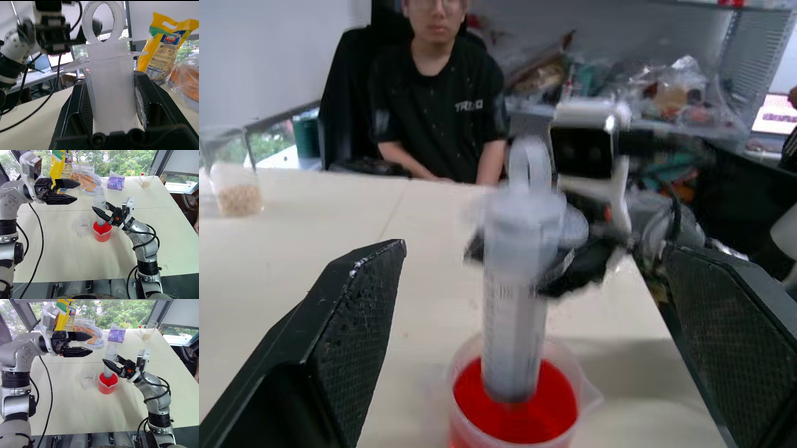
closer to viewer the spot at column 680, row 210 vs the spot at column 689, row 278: the spot at column 689, row 278
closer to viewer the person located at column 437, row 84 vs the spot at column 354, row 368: the spot at column 354, row 368
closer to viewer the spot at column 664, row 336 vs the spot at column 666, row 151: the spot at column 666, row 151
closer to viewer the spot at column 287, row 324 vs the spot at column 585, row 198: the spot at column 287, row 324
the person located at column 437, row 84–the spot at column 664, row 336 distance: 0.892 metres
